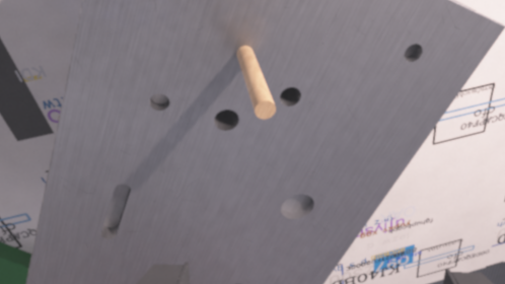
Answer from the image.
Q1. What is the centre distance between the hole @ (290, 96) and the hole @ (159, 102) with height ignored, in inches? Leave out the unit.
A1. 2.1

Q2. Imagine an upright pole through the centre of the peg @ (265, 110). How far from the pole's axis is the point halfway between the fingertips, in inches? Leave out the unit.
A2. 1.4

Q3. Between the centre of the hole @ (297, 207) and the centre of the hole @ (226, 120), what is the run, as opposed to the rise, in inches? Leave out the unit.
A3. 2.7

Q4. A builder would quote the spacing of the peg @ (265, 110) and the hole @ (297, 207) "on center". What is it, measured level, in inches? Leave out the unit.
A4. 3.6

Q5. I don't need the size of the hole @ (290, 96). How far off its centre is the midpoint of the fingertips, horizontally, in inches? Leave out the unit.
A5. 0.7

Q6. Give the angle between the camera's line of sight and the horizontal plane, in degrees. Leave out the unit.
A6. 53

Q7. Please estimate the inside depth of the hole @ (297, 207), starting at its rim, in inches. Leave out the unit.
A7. 0.2

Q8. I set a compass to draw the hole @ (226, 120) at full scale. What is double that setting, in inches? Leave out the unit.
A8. 0.4

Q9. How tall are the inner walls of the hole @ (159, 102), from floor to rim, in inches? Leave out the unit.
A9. 0.2

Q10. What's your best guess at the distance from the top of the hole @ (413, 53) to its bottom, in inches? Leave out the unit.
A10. 0.2

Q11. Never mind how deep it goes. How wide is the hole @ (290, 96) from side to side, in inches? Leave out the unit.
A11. 0.4

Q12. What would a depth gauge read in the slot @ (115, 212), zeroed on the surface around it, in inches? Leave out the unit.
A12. 0.3

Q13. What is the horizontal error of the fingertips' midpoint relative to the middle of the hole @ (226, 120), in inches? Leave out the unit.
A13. 0.6

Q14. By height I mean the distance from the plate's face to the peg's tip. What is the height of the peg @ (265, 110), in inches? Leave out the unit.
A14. 1.7

